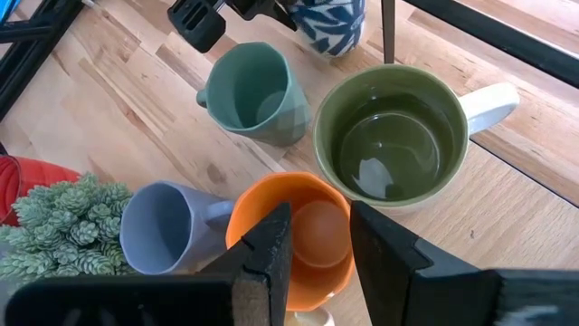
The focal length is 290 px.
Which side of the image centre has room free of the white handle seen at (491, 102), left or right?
Left.

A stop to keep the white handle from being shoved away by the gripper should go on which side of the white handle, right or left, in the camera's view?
Right.

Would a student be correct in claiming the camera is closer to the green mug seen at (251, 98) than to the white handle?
No.

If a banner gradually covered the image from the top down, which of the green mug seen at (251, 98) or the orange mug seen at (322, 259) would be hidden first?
The green mug.

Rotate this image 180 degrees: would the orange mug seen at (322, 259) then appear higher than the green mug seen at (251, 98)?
Yes.

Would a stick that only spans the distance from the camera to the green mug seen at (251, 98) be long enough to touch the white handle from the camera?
Yes.

